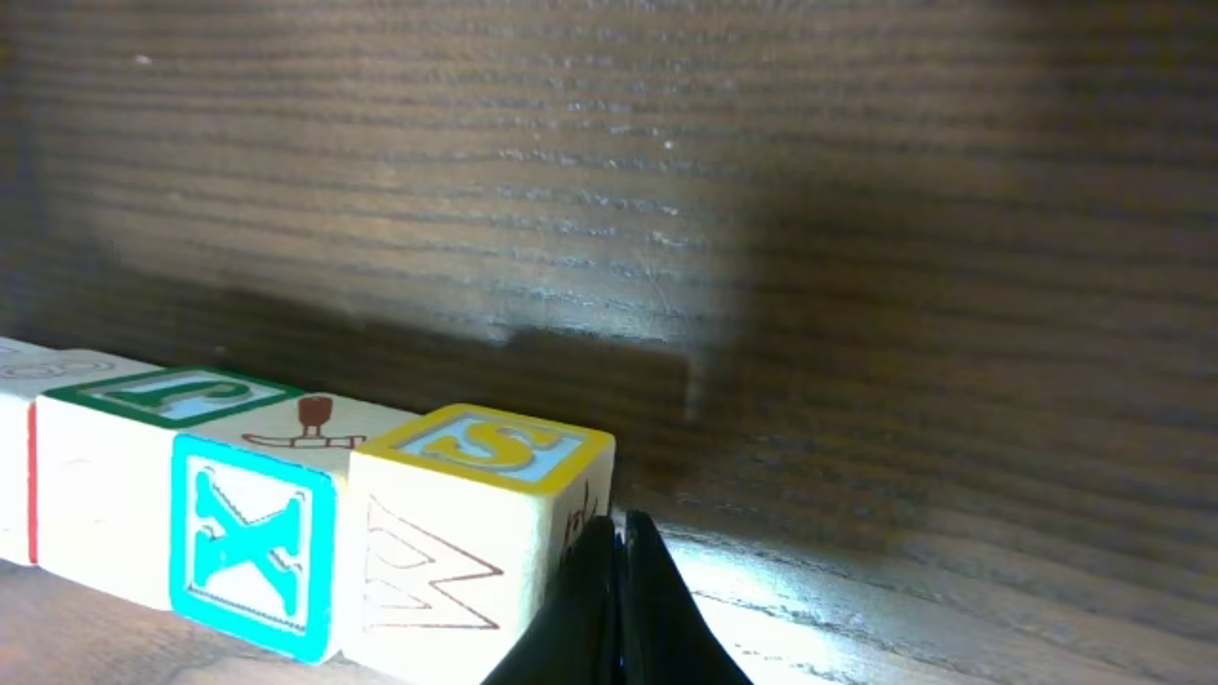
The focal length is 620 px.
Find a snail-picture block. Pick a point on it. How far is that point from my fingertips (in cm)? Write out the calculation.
Where the fingertips would meet: pixel (602, 566), depth ≈ 9.5 cm
Snail-picture block: pixel (480, 484), depth ≈ 7.8 cm
Ahead = object depth - fingertip depth = 7.8 - 9.5 = -1.7 cm
Right of the fingertips ≈ -1.5 cm
Down from the fingertips ≈ -1.7 cm
Total distance = √(ahead² + right² + down²) = √((-1.7)² + (-1.5)² + (-1.7)²) = 2.8 cm
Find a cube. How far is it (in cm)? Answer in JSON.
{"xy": [259, 459], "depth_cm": 8.8}
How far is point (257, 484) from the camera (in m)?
0.088
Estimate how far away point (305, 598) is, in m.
0.087
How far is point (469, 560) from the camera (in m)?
0.079
